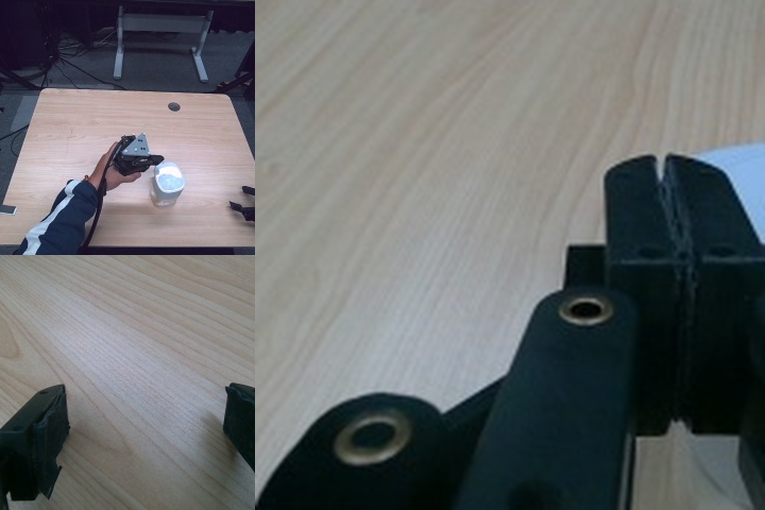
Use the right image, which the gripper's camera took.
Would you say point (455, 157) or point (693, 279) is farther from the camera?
point (455, 157)
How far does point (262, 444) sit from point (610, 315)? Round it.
around 22 cm
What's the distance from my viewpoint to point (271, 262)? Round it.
around 32 cm
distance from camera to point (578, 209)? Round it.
around 30 cm
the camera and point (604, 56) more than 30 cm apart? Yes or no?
yes
